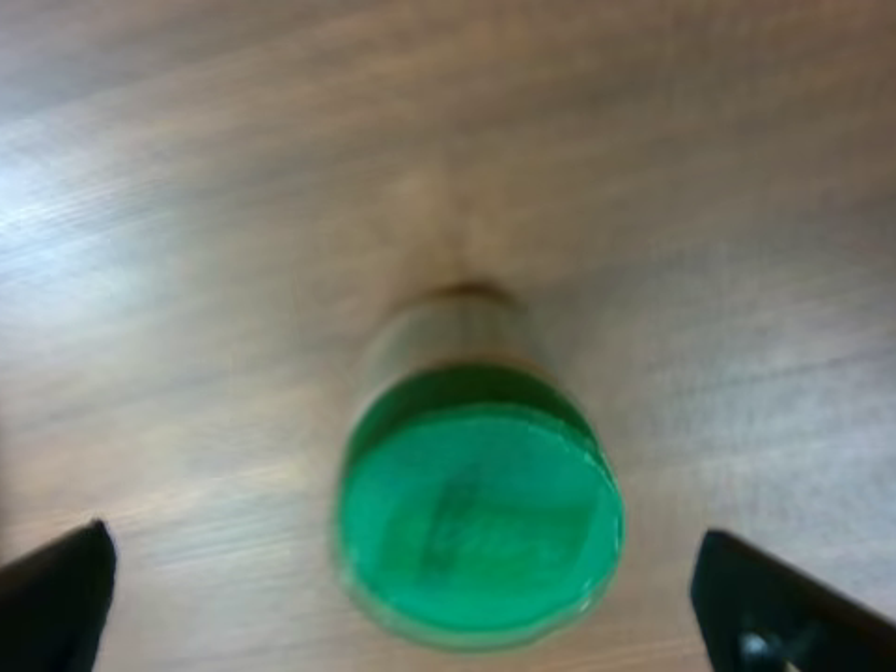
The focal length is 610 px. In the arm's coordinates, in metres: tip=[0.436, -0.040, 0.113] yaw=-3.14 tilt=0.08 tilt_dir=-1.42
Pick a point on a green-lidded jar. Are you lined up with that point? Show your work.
Green-lidded jar: at (480, 519)
Where the gripper would land: (404, 458)
Offset right in the image ≈ 0.016 m
Offset up in the image ≈ -0.013 m
Image right, in the arm's axes = (cos(yaw), sin(yaw)) = (cos(-3.14), sin(-3.14)) = (-1.000, -0.002)
Image up, in the arm's axes = (-sin(yaw), cos(yaw)) = (0.002, -1.000)
Move = offset right × image right + offset up × image up = 0.016 × (-1.000, -0.002) + (-0.013) × (0.002, -1.000) = (-0.016, 0.013) m
Target = tip + move = (0.436, -0.040) + (-0.016, 0.013) = (0.420, -0.027) m
Distance to move = √((-0.016)² + 0.013²) = 0.021 m
Lined up (within 0.02 m)? 0.021 ≥ 0.02, so no
